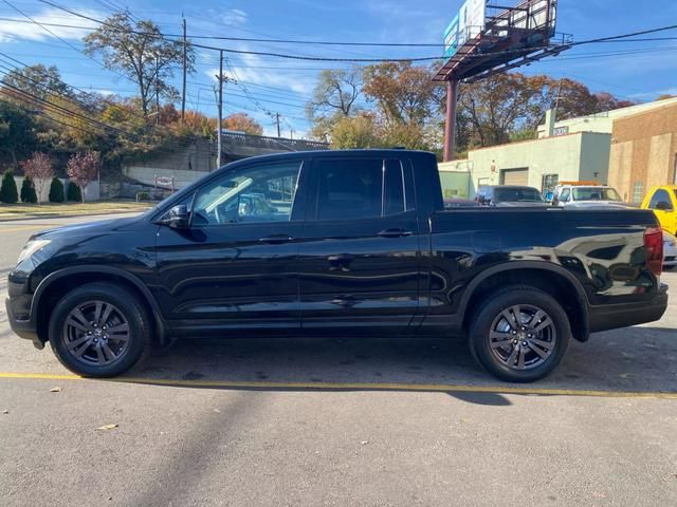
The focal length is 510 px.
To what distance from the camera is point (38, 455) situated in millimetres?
3195

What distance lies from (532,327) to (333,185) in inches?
84.4

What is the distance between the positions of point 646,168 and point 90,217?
26.3 m

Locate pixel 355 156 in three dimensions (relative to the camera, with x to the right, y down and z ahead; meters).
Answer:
(0.16, -0.86, 4.52)

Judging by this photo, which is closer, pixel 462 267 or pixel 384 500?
pixel 384 500

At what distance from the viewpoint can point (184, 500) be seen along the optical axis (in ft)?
9.06

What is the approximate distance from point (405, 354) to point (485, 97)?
59.5m

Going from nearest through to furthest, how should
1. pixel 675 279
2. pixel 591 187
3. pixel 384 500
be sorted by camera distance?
pixel 384 500 → pixel 675 279 → pixel 591 187

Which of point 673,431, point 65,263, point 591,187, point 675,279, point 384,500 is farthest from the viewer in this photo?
point 591,187

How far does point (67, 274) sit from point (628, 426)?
4583 millimetres

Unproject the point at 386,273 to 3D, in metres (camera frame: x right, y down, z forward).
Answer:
(0.41, 0.17, 4.30)

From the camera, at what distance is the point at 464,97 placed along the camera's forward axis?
59688 mm

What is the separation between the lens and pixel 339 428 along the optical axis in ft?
11.8

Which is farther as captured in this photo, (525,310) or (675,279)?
(675,279)

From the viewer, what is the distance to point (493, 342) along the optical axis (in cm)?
444

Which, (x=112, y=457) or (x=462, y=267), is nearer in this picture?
(x=112, y=457)

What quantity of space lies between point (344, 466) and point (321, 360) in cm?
196

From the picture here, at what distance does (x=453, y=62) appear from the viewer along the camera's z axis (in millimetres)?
43031

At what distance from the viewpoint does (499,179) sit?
3591 centimetres

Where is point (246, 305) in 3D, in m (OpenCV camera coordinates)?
(-0.78, 0.45, 4.34)

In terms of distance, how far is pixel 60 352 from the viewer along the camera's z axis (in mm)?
4426

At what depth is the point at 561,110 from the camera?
62.1m

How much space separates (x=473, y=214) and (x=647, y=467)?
86.7 inches
